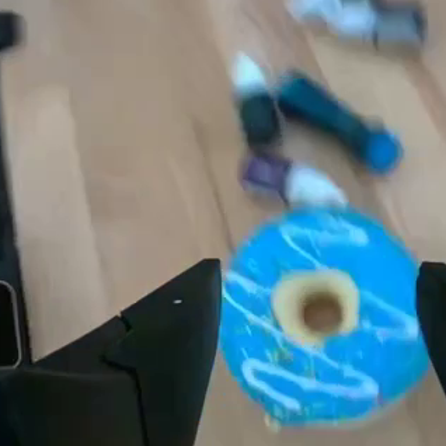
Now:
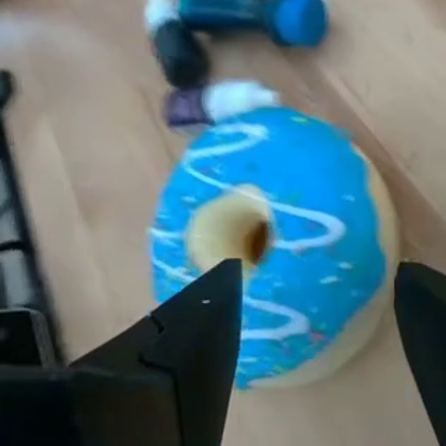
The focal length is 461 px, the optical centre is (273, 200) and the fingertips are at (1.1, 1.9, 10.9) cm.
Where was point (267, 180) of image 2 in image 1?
[361, 274]
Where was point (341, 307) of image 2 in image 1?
[402, 383]
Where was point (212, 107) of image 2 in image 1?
[294, 187]
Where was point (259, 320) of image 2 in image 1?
[336, 378]
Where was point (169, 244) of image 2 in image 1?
[254, 295]
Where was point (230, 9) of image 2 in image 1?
[330, 117]
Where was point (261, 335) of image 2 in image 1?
[336, 389]
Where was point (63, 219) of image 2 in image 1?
[62, 203]
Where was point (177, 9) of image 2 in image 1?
[274, 87]
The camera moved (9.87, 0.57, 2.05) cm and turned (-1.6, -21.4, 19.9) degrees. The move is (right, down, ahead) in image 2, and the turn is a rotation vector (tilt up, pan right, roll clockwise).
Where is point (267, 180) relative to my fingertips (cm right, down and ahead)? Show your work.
Same point in image 1: (361, 274)
Lens distortion: small
Corrected for the turn = (361, 274) rotated by (1.6, 21.4, -19.9) degrees = (582, 199)
Disparity in x = 582 − 267 = 315 px
Pixels from centre = 582 − 273 = 309 px
Depth = (focal length × move right − pixels from centre × move ahead) ÷ disparity = (461 × 9.87 − 309 × 2.05) ÷ 315 = (4550.07 − 633.45) ÷ 315 = 3916.62 ÷ 315 = 12.4 cm
Right of the camera = (x − centre x) × depth ÷ focal length = (267 − 273) × 12.4 ÷ 461 = -0.2 cm
Down from the camera = (y − centre y) × depth ÷ focal length = (180 − 200) × 12.4 ÷ 461 = -0.5 cm
From the fingertips = (right, down, depth) − fingertips = (-0.2, -0.5, 12.4) − (1.1, 1.9, 10.9) = (-1.3, -2.4, 1.5) cm
Between the fingers? no
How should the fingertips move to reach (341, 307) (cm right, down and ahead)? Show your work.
Same point in image 1: (402, 383)
Lens distortion: small
Corrected for the turn = (402, 383) rotated by (1.6, 21.4, -19.9) degrees = (686, 308)
Disparity in x = 686 − 341 = 345 px
Pixels from centre = 686 − 273 = 413 px
Depth = (focal length × move right − pixels from centre × move ahead) ÷ disparity = (461 × 9.87 − 413 × 2.05) ÷ 345 = (4550.07 − 846.65) ÷ 345 = 3703.42 ÷ 345 = 10.7 cm
Right of the camera = (x − centre x) × depth ÷ focal length = (341 − 273) × 10.7 ÷ 461 = 1.6 cm
Down from the camera = (y − centre y) × depth ÷ focal length = (307 − 200) × 10.7 ÷ 461 = 2.5 cm
From the fingertips = (right, down, depth) − fingertips = (1.6, 2.5, 10.7) − (1.1, 1.9, 10.9) = (0.5, 0.6, -0.2) cm
Between the fingers? yes
